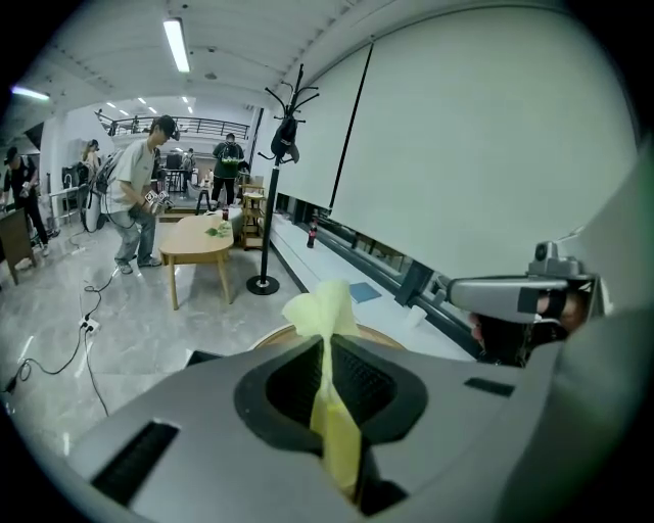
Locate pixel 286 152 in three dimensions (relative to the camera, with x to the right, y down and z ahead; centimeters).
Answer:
(-28.4, -76.7, 93.4)

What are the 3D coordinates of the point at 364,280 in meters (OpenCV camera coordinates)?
(0.257, 0.131, 1.045)

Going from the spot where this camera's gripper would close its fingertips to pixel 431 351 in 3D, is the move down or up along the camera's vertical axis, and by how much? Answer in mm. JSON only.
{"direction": "down", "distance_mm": 358}

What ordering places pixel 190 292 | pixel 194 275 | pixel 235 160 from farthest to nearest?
1. pixel 235 160
2. pixel 194 275
3. pixel 190 292

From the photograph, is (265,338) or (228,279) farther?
(228,279)

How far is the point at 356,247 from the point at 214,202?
2513 millimetres

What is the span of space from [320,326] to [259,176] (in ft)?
11.52

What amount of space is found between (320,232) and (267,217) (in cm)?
82.1

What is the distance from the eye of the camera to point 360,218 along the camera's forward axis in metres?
1.02

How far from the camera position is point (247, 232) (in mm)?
2272

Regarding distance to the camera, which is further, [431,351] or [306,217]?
[306,217]

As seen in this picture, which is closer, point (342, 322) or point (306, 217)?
point (342, 322)

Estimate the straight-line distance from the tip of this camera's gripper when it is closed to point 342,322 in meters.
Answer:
0.009

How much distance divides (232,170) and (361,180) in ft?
9.56

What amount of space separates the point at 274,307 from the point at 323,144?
5.207 feet

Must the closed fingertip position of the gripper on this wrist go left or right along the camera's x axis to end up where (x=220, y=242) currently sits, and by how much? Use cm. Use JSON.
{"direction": "left", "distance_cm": 70.4}

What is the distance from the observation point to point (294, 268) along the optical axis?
1.48 meters

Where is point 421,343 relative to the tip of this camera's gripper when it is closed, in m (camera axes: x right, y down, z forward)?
(0.430, 0.329, 0.492)

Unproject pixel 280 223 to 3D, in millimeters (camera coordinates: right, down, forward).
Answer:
(-628, -519, 1998)

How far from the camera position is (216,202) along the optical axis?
2.27 meters

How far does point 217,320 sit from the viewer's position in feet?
2.82

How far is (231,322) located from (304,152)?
193.9 centimetres

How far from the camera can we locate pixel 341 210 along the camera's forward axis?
1.17 m

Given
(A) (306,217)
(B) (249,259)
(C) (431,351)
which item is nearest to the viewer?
(C) (431,351)

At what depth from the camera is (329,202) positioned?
4.237 feet

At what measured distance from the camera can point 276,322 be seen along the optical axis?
39.60 inches

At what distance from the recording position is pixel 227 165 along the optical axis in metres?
2.42
